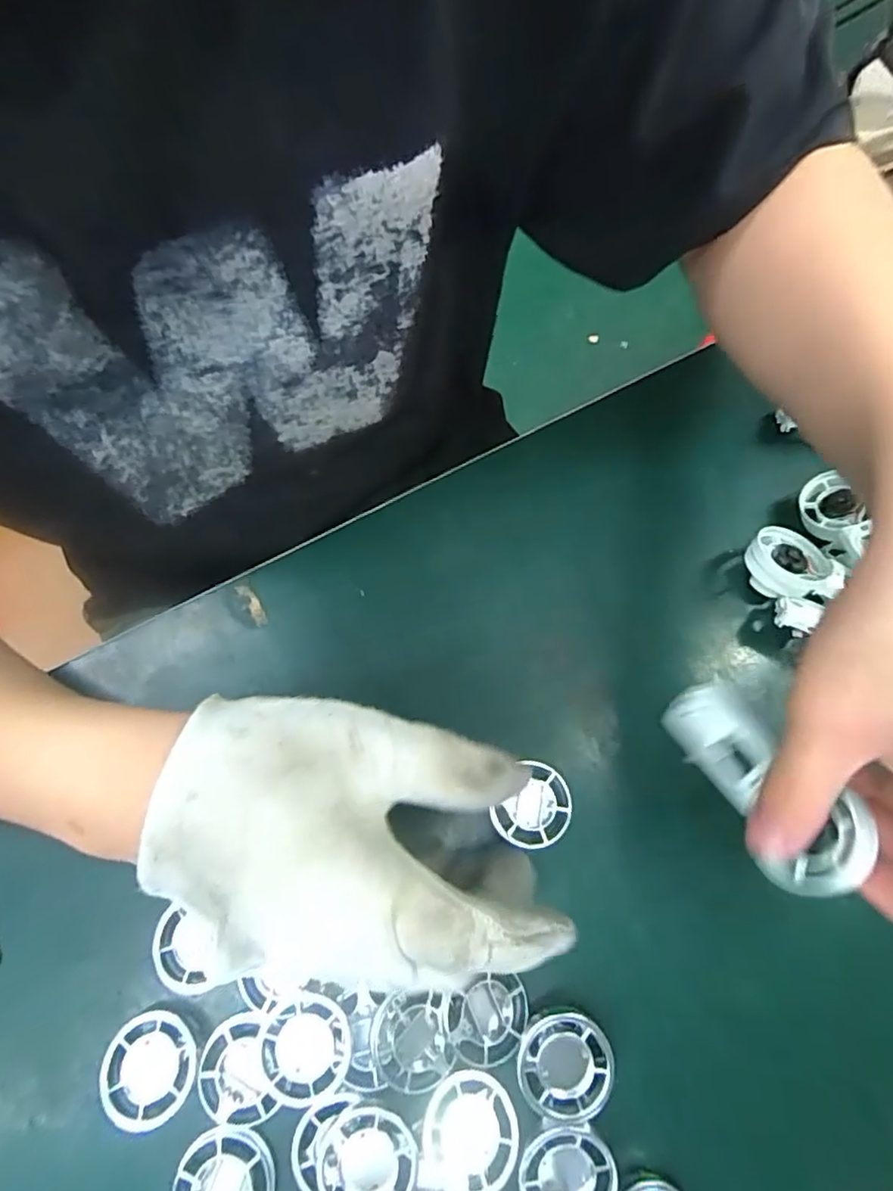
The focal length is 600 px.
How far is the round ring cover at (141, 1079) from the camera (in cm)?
25.3
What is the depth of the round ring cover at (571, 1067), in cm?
25.4
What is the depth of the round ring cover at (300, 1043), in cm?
25.3
